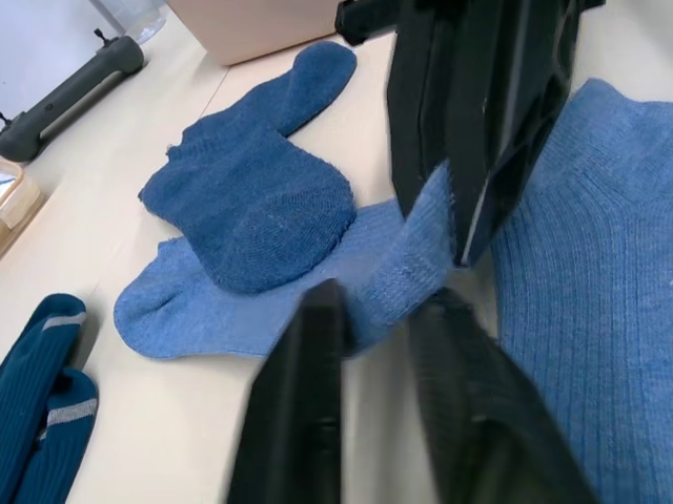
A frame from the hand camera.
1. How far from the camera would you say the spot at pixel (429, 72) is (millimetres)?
92 millimetres
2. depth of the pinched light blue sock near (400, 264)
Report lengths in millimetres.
77 millimetres
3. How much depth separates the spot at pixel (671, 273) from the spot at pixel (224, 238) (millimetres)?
86 millimetres
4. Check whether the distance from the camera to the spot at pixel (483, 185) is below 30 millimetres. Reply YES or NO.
NO
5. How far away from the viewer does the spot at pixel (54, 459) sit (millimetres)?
178 millimetres
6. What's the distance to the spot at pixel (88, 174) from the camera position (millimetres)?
388 millimetres
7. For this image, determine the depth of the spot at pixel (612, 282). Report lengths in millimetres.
114 millimetres
